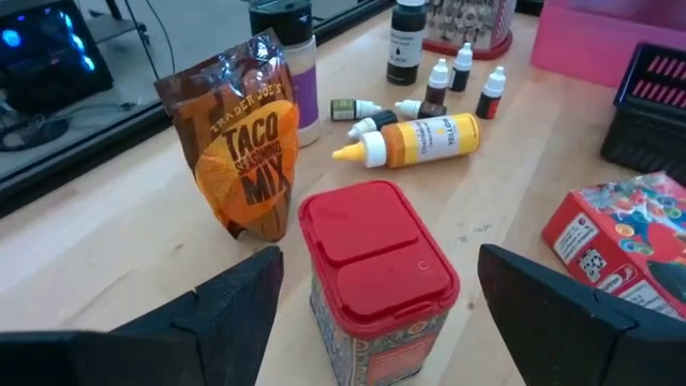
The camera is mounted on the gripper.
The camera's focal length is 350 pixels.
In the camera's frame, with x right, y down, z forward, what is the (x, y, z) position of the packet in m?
(-0.056, -0.047, 0.163)
